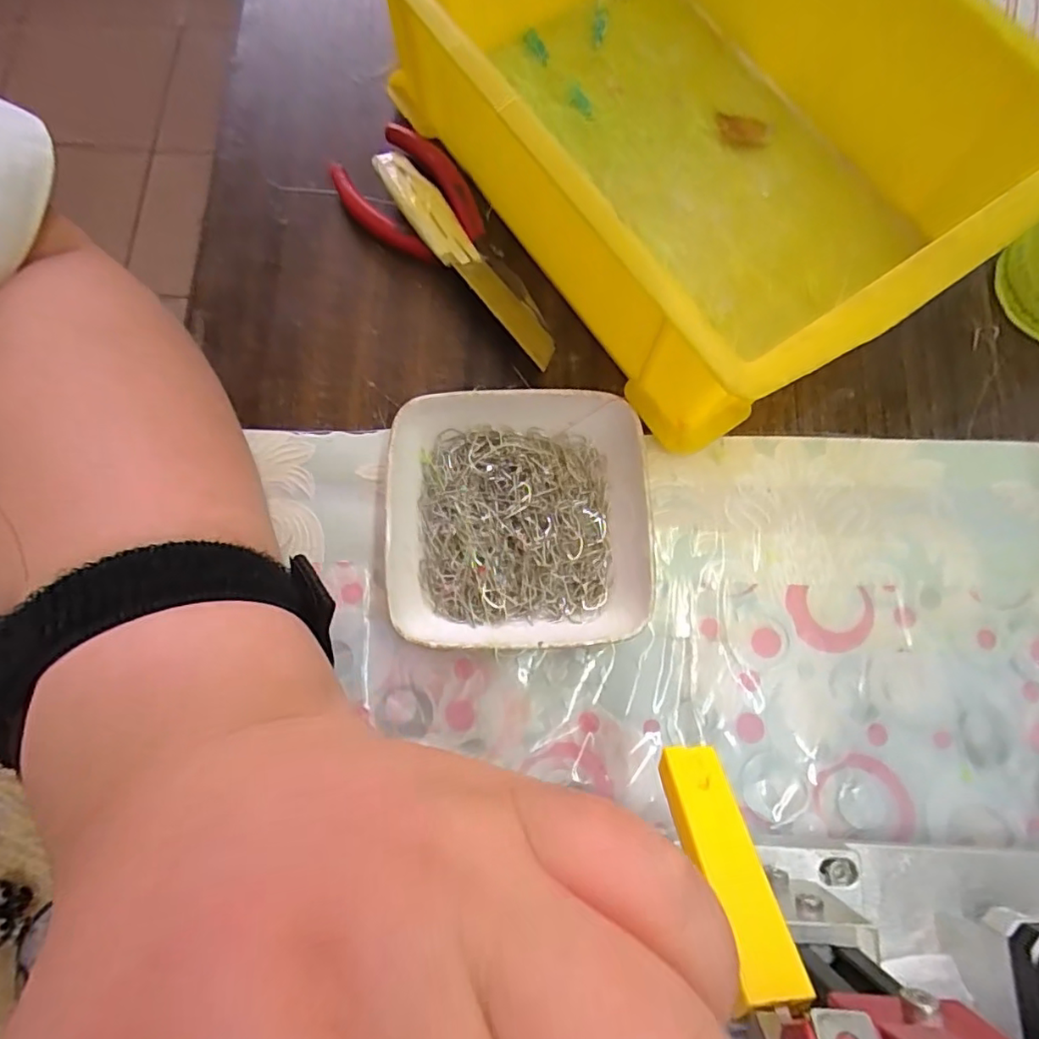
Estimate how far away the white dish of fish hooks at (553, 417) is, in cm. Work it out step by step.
Edge pixels: (385, 518), (651, 518)
Physical size: about 10.3 cm
Apparent size = 651 - 385 = 266 px
Focal length: about 580 px
Distance = focal length * physical size / apparent size = 580 * 10.3 / 266 = 22.5 cm
